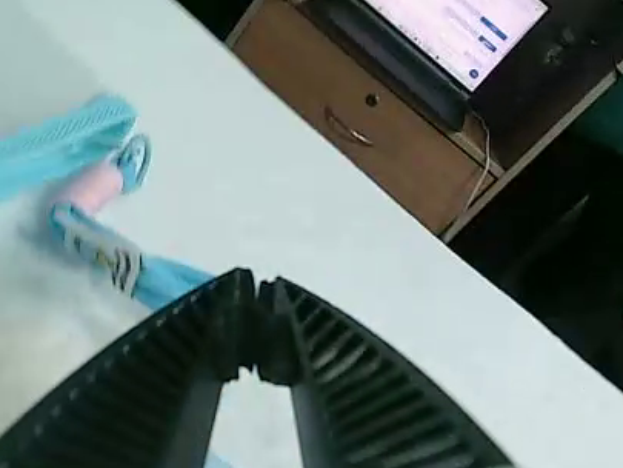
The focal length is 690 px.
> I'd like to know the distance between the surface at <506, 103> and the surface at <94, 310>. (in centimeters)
I get 130.2 centimeters.
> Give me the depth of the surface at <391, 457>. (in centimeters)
9.1 centimeters, roughly.
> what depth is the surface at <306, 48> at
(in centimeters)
Approximately 120.1 centimeters.
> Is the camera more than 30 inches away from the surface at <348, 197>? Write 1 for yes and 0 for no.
0
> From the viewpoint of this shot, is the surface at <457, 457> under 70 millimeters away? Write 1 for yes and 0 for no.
0
